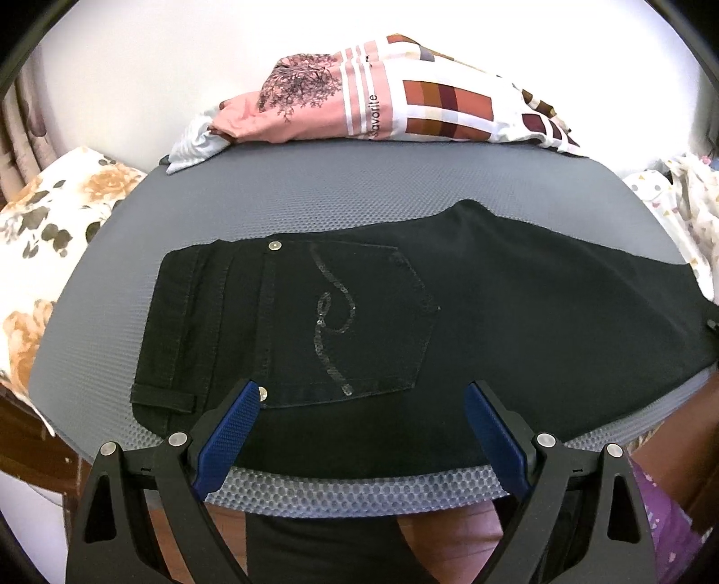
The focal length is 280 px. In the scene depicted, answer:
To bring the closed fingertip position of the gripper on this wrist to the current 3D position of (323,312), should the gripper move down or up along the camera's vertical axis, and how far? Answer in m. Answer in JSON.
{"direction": "up", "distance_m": 0.029}

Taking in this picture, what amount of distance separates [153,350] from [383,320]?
16.6cm

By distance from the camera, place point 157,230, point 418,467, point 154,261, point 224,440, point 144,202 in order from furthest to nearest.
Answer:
point 144,202, point 157,230, point 154,261, point 418,467, point 224,440

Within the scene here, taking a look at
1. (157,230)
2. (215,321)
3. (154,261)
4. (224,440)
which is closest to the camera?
(224,440)

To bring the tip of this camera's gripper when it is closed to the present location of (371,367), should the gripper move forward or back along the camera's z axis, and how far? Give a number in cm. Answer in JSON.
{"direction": "forward", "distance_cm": 4.1}

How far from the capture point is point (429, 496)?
13.8cm

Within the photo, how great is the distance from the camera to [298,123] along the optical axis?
381 mm

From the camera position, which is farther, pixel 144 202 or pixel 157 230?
pixel 144 202

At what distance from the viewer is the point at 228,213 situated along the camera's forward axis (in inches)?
12.35

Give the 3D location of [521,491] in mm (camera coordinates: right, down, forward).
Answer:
(46, 54, 56)

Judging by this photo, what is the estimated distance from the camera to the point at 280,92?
0.38 metres

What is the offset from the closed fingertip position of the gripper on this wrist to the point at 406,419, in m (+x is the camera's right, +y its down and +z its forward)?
(0.027, 0.034, 0.024)

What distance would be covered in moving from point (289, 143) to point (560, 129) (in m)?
0.59

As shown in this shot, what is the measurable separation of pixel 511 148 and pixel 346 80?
33.9cm

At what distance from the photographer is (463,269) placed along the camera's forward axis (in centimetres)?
21.2

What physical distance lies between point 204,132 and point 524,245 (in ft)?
1.91

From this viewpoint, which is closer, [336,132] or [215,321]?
[215,321]

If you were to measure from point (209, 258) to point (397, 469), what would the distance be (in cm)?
20.4

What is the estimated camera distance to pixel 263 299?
186 millimetres

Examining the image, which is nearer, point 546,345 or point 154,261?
point 546,345

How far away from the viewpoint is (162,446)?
6.1 cm

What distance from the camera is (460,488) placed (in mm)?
139

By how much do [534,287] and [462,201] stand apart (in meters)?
0.12

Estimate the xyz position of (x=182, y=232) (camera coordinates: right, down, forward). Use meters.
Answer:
(-0.234, -0.095, 0.299)

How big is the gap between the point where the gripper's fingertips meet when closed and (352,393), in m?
0.04

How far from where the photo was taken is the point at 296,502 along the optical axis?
0.14m

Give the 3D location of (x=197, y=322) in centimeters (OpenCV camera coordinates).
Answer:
(-11.7, 1.3, 17.2)
